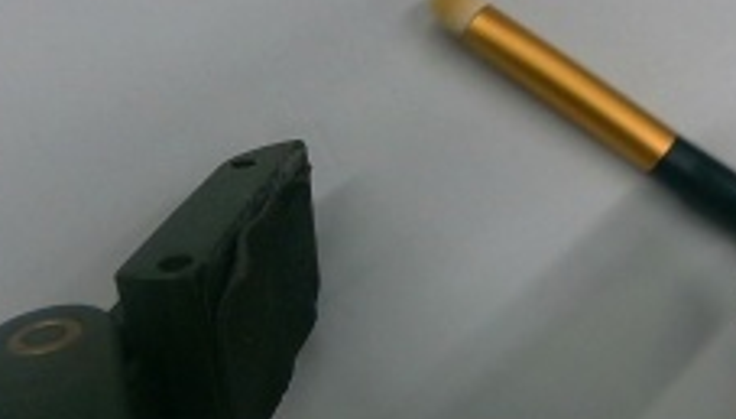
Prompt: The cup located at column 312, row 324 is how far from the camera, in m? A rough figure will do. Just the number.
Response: Not in this picture.

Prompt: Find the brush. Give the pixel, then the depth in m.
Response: column 575, row 95, 0.11 metres

